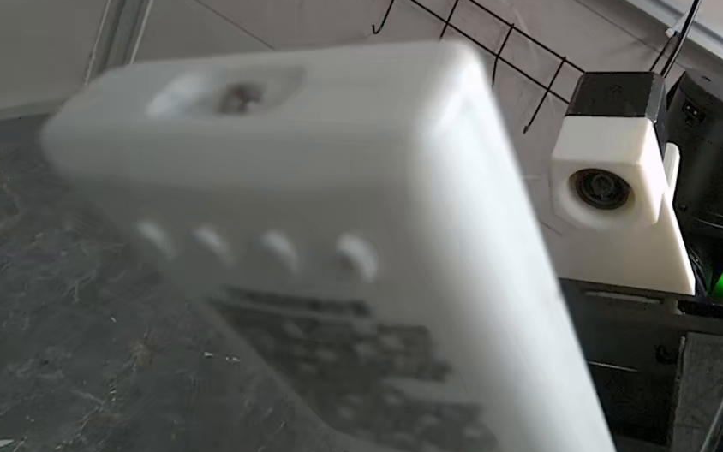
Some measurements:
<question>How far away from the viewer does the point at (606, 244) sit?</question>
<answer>about 193 mm</answer>
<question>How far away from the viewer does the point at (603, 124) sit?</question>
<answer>about 169 mm</answer>
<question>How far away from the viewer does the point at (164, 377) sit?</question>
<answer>about 582 mm</answer>
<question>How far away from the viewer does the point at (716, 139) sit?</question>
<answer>about 218 mm</answer>
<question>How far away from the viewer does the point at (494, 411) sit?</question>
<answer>about 76 mm</answer>
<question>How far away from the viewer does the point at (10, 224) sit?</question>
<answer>about 666 mm</answer>
